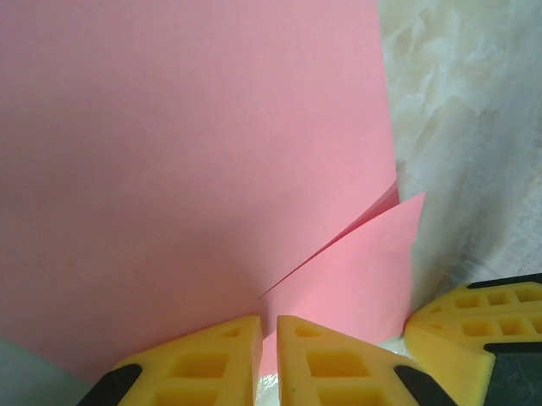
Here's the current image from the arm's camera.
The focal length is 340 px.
The segment joining the surface at (x=216, y=198) and the surface at (x=485, y=233) has a length of 0.18 meters.
The segment joining the surface at (x=105, y=330) and the surface at (x=436, y=40) has a length of 0.12 meters.
The segment joining the surface at (x=160, y=225) and the surface at (x=317, y=138) has a length of 0.04 meters.
The surface at (x=124, y=298) lies at roughly 0.07 meters from the camera.
Seen from the camera, the surface at (x=436, y=40) lies at a depth of 0.11 meters.
The offset in depth of the surface at (x=485, y=233) relative to the surface at (x=216, y=198) is 0.12 meters.
